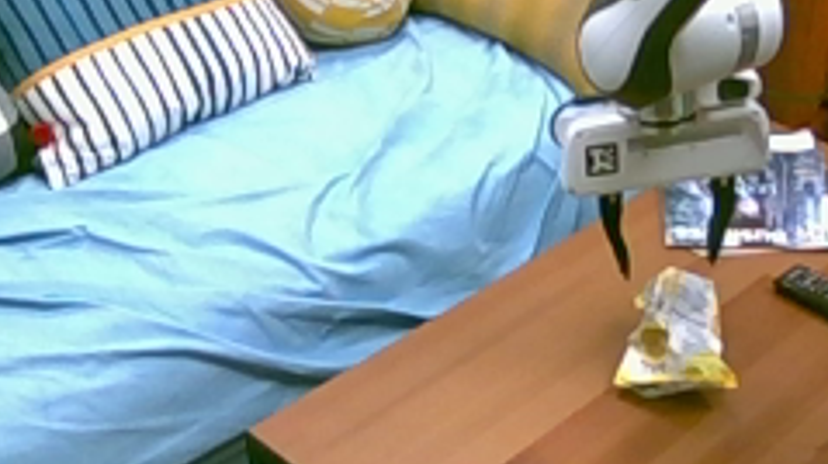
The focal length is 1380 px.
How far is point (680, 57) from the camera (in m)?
1.079
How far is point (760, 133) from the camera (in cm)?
127.3
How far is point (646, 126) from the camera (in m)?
1.250
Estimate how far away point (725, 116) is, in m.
1.254
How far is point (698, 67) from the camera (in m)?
1.098
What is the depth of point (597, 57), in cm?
109.0
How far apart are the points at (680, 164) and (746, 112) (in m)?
0.077
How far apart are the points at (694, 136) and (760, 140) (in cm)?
6.2
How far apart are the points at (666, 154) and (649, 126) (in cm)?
3.8
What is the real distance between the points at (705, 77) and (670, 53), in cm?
5.7
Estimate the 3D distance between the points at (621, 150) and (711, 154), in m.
0.085
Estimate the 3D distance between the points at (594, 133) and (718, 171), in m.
0.128
